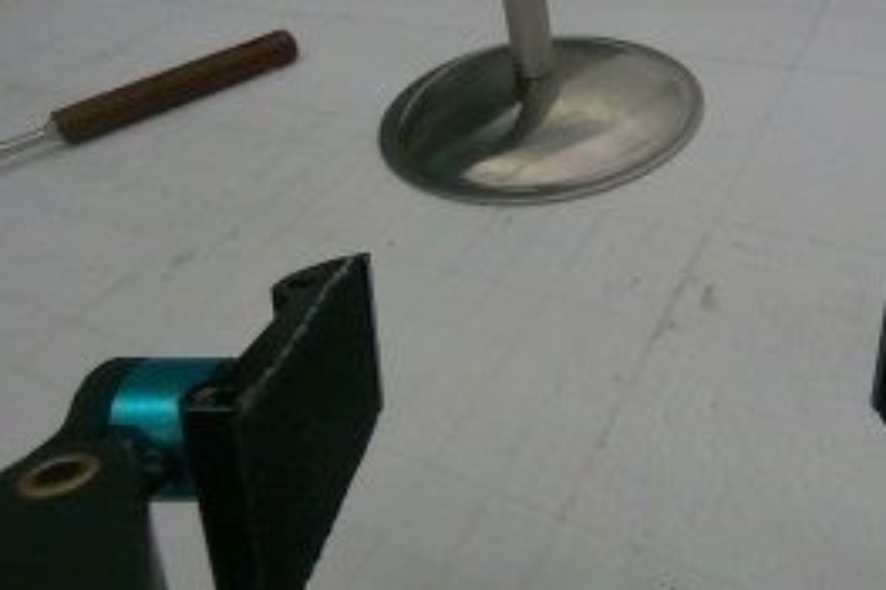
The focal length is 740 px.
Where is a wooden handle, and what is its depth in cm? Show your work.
Position in the image: (207, 75)
Endpoints: (59, 130), (293, 44)
Size in the image = √((293 − 59)² + (130 − 44)²) = 249 px
True size ≈ 12.3 cm
Depth = focal length × true size / size in the image = 740 × 12.3 / 249 = 36.6 cm
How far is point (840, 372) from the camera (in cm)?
20.7
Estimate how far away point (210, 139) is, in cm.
35.2
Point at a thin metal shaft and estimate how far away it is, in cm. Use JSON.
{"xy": [45, 133], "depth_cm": 36.4}
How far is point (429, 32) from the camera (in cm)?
42.1
